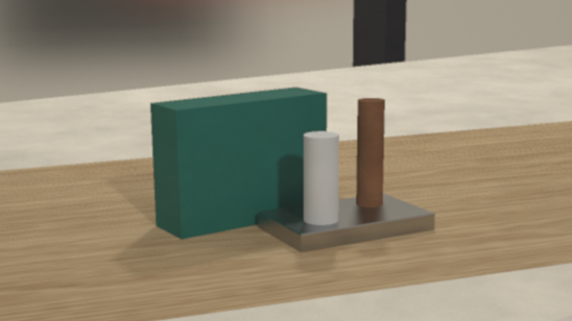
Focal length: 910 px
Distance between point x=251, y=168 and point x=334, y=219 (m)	0.049
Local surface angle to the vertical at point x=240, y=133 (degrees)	0
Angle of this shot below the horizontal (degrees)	13
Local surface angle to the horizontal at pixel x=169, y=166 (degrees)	90
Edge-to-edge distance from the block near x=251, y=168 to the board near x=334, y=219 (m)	0.004
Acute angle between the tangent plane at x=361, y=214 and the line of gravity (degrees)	90
